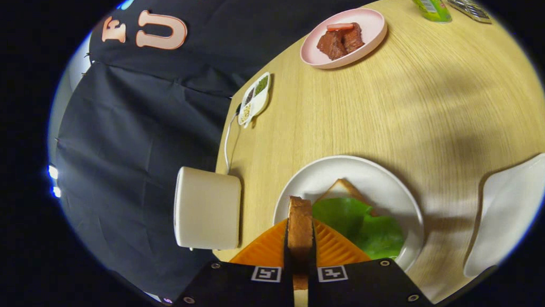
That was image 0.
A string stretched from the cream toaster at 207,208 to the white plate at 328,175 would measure 0.27 m.
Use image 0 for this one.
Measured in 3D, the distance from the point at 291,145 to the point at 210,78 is 0.85 m.
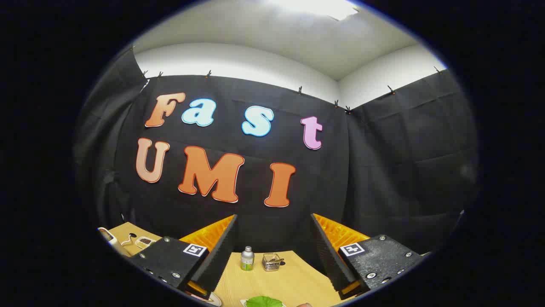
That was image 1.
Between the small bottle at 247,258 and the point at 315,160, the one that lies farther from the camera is the point at 315,160.
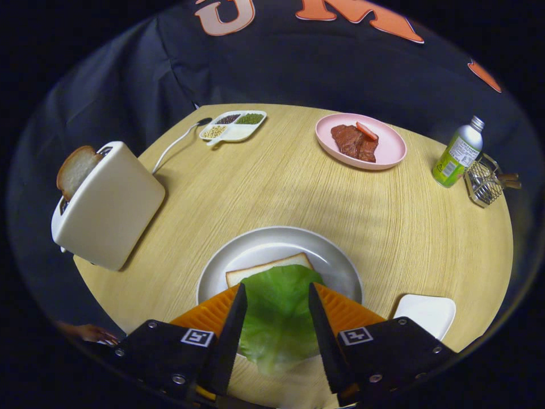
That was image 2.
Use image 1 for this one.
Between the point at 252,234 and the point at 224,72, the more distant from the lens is the point at 224,72.
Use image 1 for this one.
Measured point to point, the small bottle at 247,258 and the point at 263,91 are 1.20 m apart.
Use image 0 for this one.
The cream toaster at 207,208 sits 0.34 m from the camera.
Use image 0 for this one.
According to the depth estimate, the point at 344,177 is 0.18 m from the camera.
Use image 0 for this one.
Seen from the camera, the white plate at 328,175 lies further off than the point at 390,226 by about 0.09 m.
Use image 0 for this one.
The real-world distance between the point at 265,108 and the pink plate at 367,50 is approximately 0.30 m.
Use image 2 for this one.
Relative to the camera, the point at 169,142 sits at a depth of 0.48 m.
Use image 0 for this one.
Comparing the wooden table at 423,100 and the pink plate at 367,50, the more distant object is the pink plate.
